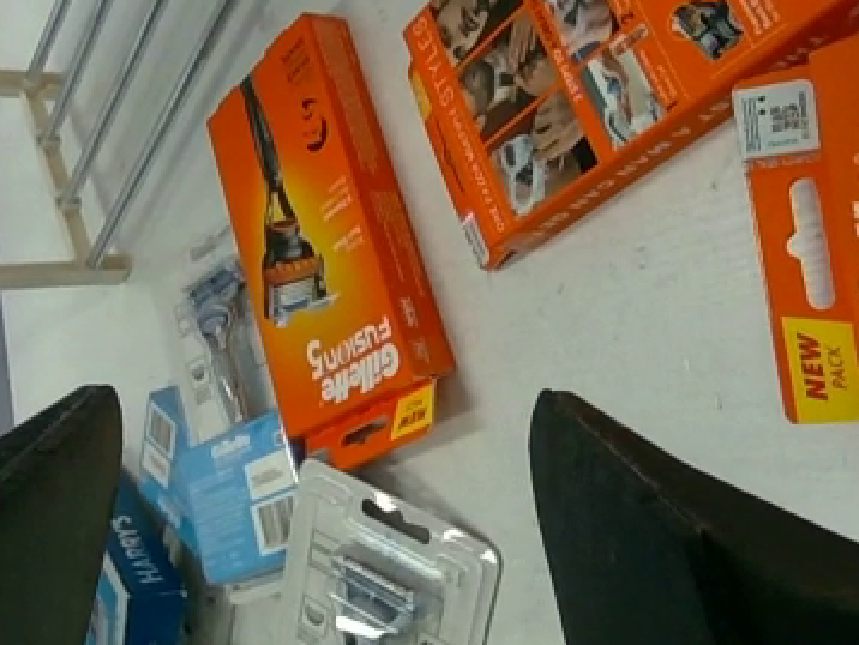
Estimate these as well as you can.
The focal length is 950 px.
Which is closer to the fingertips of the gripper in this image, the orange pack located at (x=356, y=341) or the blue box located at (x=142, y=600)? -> the orange pack
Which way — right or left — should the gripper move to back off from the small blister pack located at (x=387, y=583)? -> left
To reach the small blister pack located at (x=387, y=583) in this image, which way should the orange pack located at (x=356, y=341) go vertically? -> down
